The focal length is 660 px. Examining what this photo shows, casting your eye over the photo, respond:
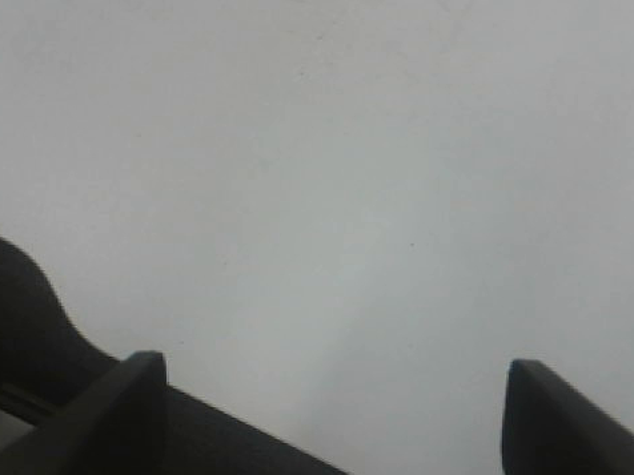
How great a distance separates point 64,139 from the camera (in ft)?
1.046

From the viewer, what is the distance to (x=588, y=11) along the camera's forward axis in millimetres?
365

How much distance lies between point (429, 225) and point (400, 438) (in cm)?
10.6

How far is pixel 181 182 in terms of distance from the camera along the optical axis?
324mm

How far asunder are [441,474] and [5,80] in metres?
0.278

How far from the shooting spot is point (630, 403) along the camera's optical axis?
0.341 meters

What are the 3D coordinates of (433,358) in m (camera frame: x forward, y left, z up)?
(0.329, -0.058, -0.060)

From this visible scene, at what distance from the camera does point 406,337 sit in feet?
1.078

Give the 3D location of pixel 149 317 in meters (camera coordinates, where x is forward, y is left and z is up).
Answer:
(0.315, 0.078, -0.037)

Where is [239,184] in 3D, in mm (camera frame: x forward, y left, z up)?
(327, 38, 26)

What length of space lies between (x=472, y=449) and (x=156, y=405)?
250mm

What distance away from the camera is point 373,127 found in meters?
0.340

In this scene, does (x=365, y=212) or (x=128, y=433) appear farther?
(x=365, y=212)

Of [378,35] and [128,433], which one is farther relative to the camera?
[378,35]

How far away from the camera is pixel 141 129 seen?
324 mm

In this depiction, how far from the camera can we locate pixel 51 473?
0.078 m

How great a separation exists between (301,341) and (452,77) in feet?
0.519

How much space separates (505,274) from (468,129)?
0.257 feet

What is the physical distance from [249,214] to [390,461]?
13.7 centimetres

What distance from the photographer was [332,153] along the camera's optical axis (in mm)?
335
